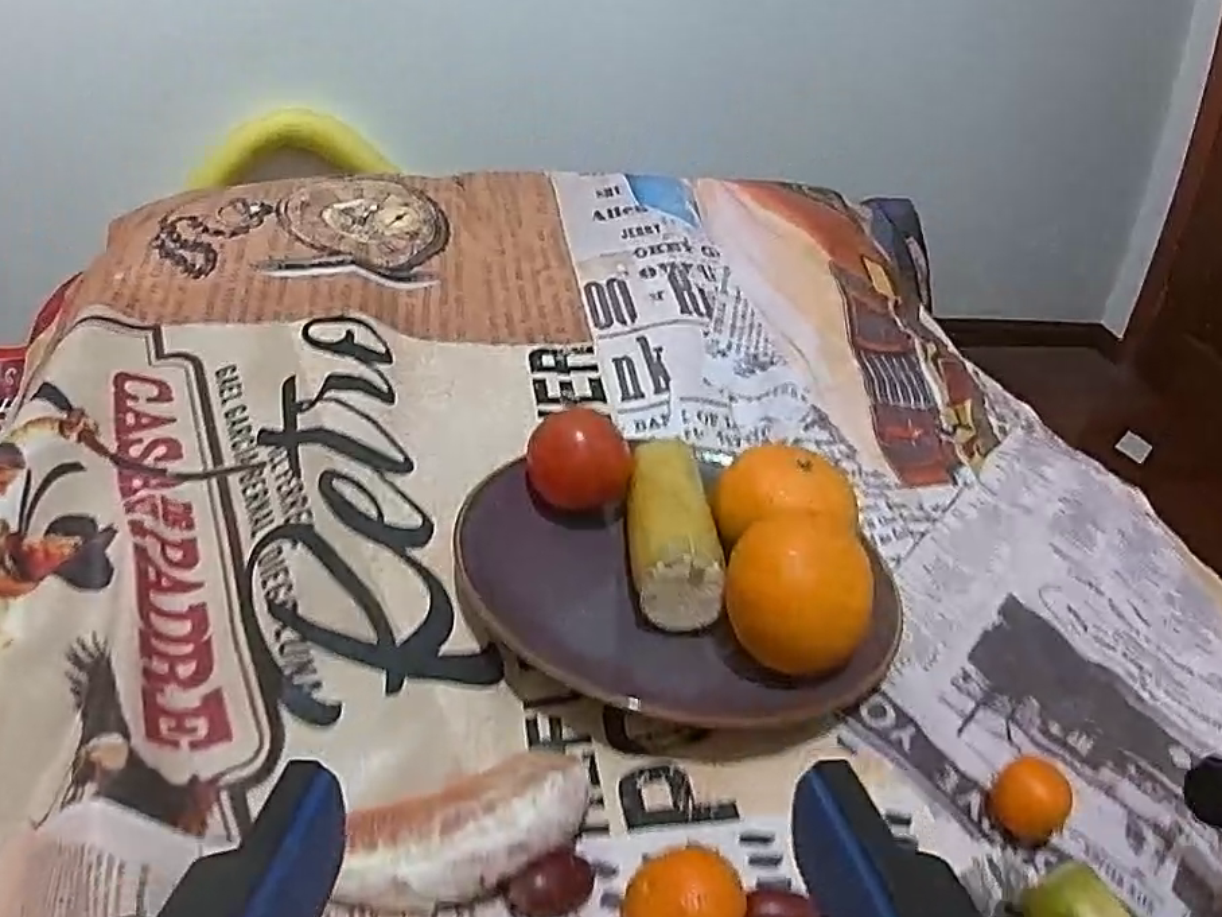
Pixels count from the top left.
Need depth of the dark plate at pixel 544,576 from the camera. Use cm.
I'd say 35.1 cm.
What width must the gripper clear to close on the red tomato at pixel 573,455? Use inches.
About 1.9 in.
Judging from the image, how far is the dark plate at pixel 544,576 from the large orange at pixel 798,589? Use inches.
I get 4.3 in.
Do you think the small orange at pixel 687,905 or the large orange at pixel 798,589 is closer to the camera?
That would be the small orange.
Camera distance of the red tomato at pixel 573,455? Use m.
I'd estimate 0.369 m.
